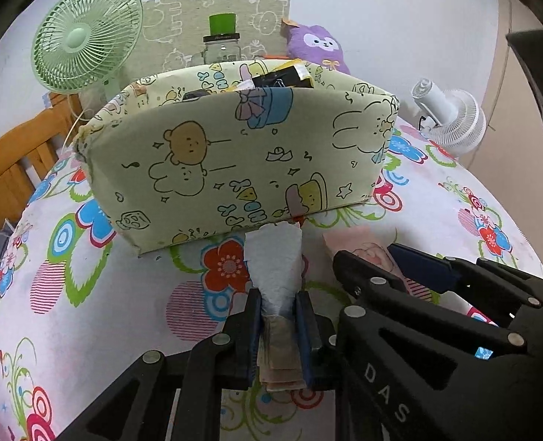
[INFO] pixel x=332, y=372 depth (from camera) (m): 0.057
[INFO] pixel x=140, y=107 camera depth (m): 0.173
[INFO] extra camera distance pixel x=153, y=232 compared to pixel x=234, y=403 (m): 0.044
